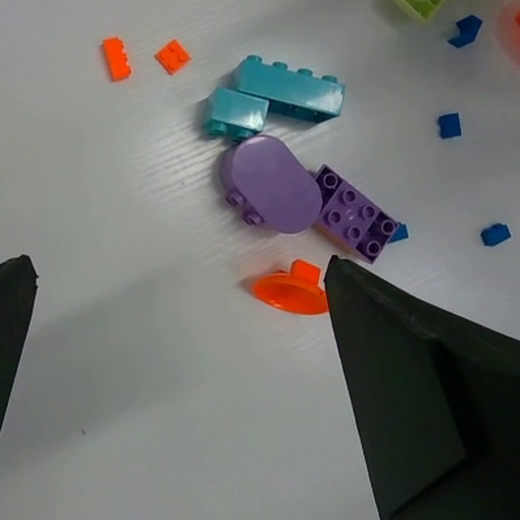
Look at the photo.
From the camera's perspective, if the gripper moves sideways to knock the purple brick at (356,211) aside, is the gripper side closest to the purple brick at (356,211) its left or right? Right.
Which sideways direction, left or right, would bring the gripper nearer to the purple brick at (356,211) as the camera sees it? Right.
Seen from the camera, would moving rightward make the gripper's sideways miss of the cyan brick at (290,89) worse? No.
